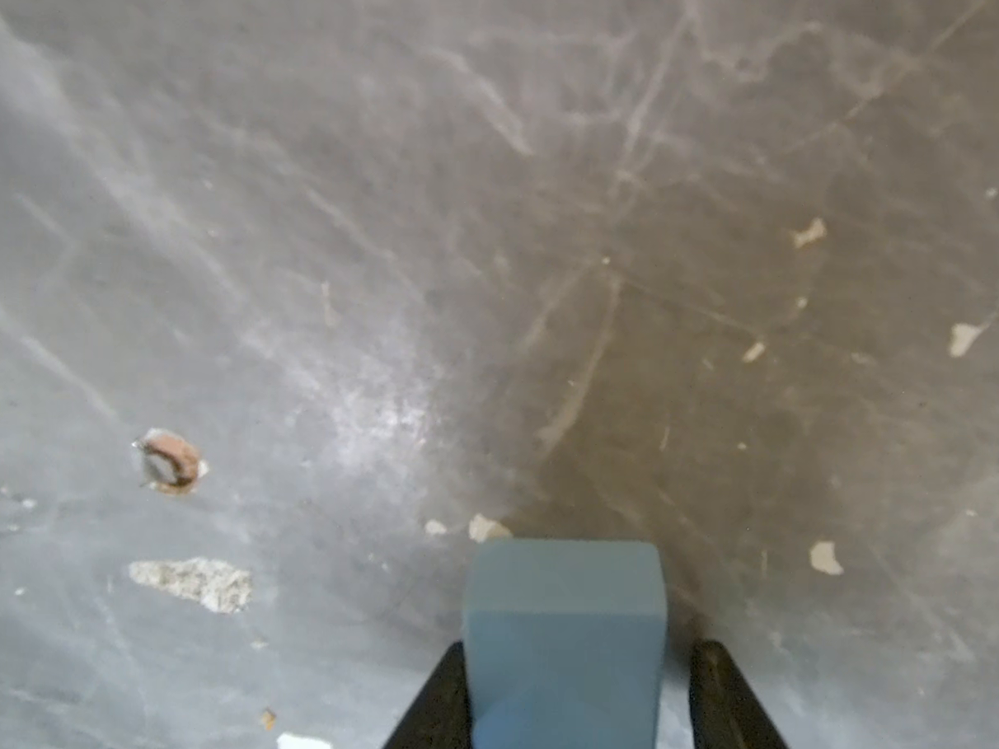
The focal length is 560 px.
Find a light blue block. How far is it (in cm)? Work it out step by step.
Location: (566, 605)
Endpoints: (470, 693), (658, 693)
Size in pixels = 658 - 470 = 188 px
Real size: about 2.7 cm
Distance from the camera = focal length * real size / size in pixels = 560 * 2.7 / 188 = 8.0 cm
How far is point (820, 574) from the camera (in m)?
0.092
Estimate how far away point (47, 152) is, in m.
0.072
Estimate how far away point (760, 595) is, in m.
0.093
